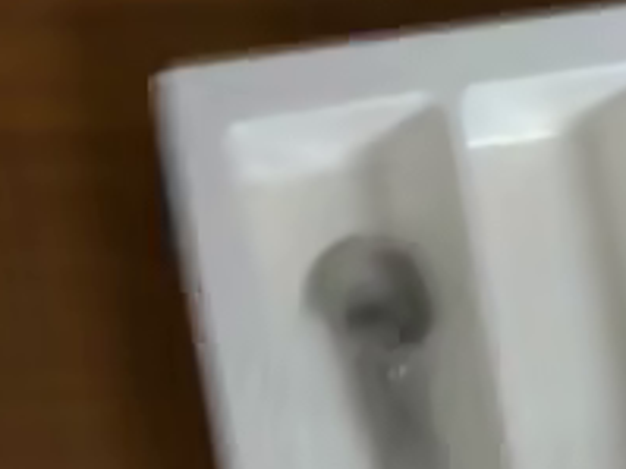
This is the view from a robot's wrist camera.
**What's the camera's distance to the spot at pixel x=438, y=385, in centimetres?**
About 36 centimetres

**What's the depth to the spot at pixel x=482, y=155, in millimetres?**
About 388 millimetres

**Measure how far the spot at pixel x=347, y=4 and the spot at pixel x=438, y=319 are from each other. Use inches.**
About 5 inches

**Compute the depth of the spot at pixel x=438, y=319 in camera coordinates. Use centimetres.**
About 36 centimetres

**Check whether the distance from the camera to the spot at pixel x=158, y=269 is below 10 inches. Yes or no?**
No

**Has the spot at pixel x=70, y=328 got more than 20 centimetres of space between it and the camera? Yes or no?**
Yes

